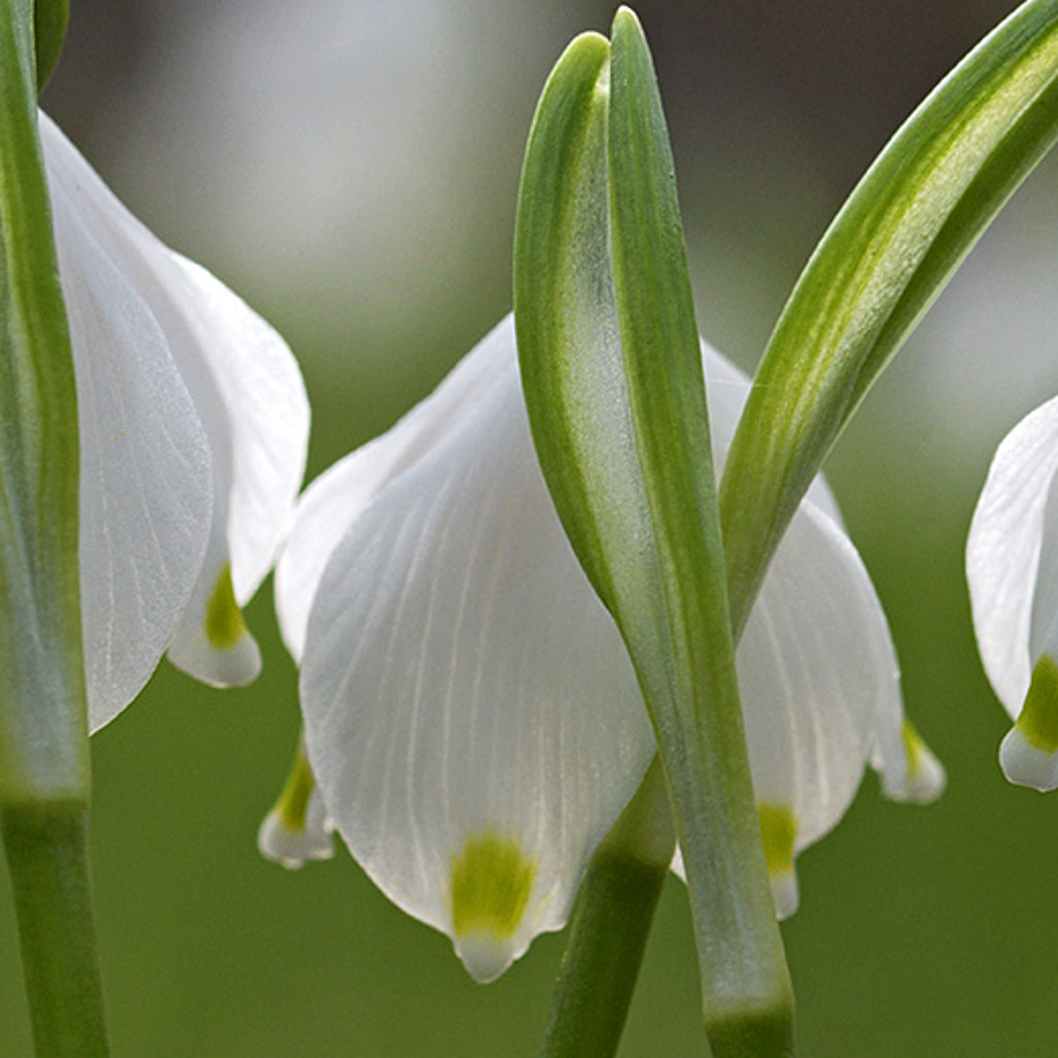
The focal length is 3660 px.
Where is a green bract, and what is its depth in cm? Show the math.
Position in the image: (637, 464)
Opposite edges: (572, 47), (741, 1006)
Span in pixels = sqrt((741 - 572)**2 + (1006 - 47)**2) = 974 px
Real span ~ 3.1 cm
Distance = focal length * real span / span in pixels = 3660 * 3.1 / 974 = 11.6 cm
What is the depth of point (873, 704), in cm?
13.3
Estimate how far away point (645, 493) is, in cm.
11.7
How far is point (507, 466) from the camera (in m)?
0.128
